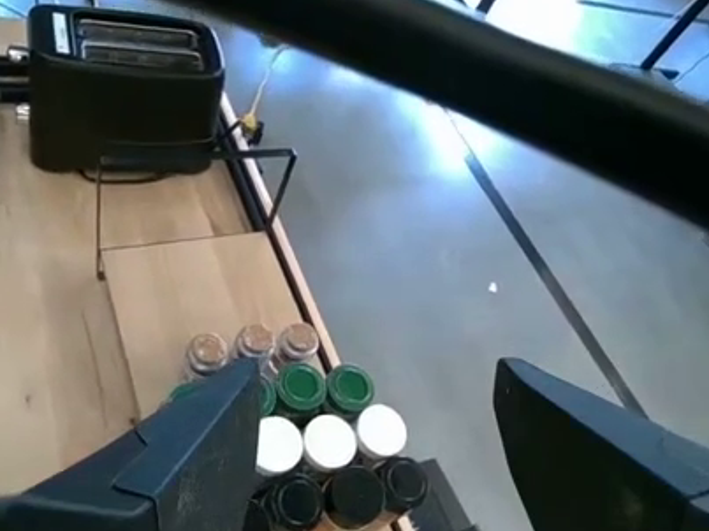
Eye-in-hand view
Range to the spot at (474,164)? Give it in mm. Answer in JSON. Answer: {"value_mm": 2497}
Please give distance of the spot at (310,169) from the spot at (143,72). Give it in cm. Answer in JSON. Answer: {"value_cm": 148.6}
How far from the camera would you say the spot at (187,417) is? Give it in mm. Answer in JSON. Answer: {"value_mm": 76}
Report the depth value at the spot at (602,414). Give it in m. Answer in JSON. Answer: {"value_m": 0.081}
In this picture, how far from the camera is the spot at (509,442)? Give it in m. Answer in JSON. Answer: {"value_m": 0.098}
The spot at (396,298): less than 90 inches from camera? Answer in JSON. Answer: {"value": true}
